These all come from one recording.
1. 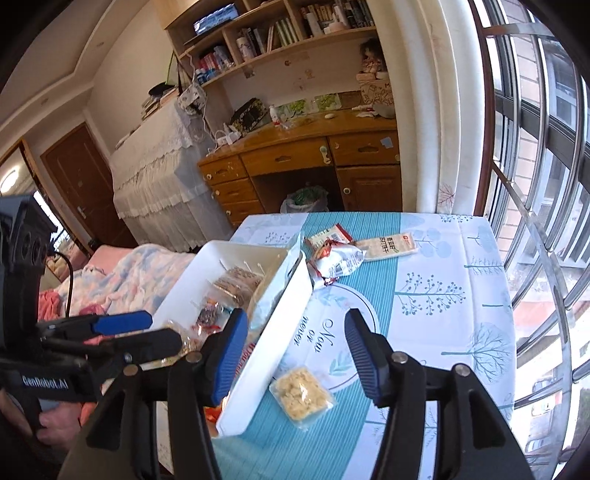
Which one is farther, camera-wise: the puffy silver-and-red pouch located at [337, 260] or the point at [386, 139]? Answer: The point at [386, 139].
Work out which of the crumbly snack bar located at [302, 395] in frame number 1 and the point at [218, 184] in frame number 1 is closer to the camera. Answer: The crumbly snack bar located at [302, 395] in frame number 1.
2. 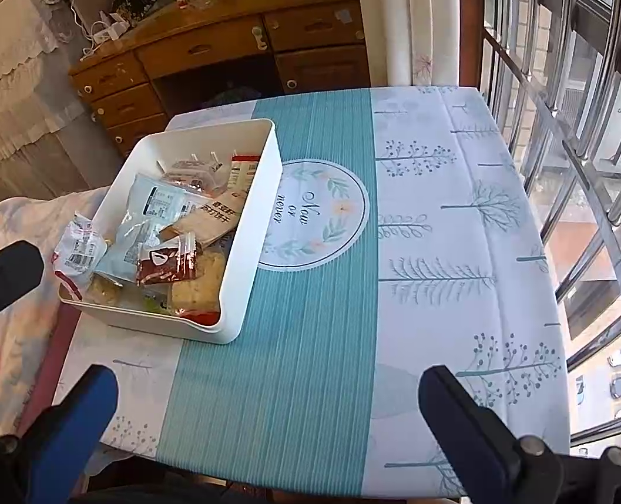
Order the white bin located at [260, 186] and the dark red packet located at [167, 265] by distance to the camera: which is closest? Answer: The dark red packet.
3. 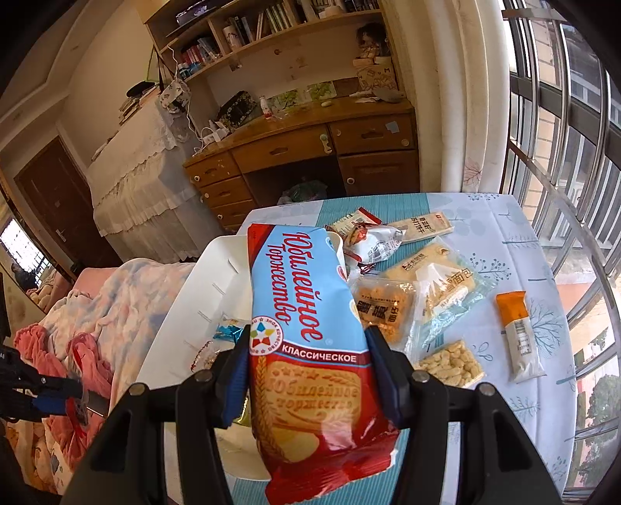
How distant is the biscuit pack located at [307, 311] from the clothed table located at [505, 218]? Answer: 0.462 meters.
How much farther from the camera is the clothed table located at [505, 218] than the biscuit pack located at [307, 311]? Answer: 0.236 meters.
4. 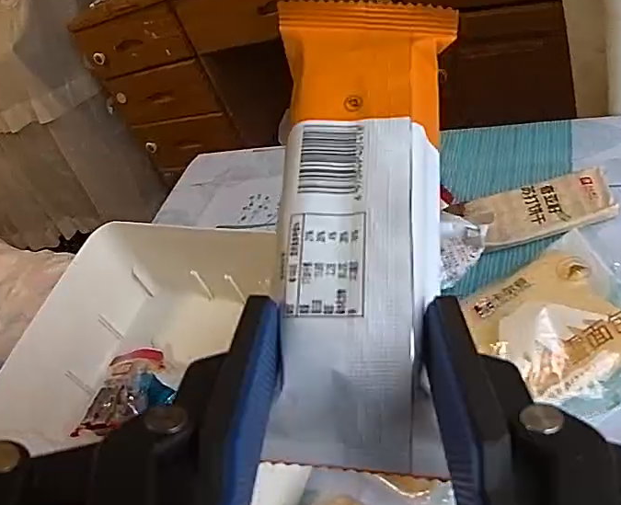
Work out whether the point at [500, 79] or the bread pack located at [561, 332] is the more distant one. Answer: The point at [500, 79].
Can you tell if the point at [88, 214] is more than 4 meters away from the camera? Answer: No.
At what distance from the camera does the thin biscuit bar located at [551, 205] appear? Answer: 0.398 meters.
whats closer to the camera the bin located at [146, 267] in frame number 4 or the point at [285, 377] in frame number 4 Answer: The point at [285, 377] in frame number 4.
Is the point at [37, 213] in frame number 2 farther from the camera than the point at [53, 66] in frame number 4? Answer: No.
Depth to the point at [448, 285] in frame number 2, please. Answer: 0.402 meters.
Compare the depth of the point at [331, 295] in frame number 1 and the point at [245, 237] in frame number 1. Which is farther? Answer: The point at [245, 237] in frame number 1.
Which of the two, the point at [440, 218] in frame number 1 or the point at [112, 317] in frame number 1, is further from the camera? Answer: The point at [440, 218] in frame number 1.
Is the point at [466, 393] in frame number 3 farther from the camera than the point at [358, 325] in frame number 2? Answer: No.
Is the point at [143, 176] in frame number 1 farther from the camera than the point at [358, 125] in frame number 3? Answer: Yes.
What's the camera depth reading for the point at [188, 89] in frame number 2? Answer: 1.420 meters.
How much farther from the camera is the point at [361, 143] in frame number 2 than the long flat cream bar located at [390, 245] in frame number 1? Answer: 0.161 meters.
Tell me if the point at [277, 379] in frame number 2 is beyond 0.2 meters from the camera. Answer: Yes.
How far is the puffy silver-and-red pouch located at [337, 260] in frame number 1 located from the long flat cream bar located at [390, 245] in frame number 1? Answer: 0.116 meters.
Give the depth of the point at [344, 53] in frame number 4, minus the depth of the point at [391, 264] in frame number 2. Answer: -0.292 meters.
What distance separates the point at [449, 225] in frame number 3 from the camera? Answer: 0.358 meters.
